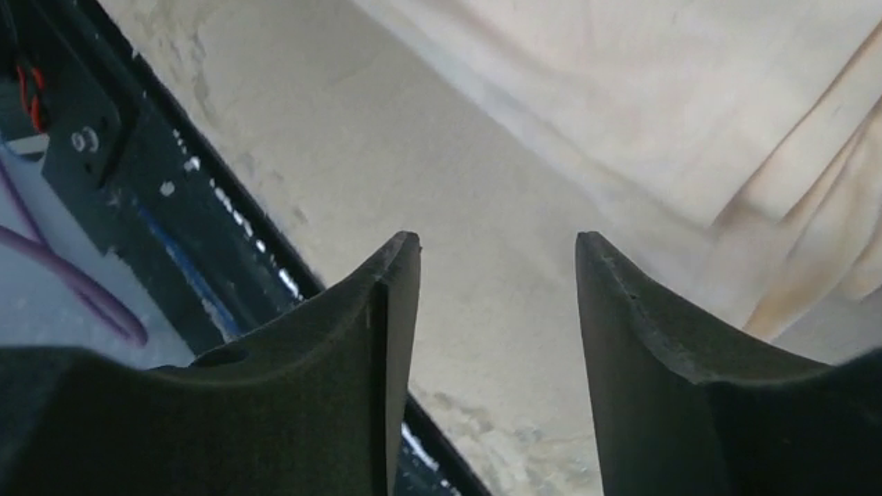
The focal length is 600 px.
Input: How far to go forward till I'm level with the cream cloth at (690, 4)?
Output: It's 5.2 cm.
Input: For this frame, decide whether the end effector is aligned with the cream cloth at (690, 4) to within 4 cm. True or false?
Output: False.
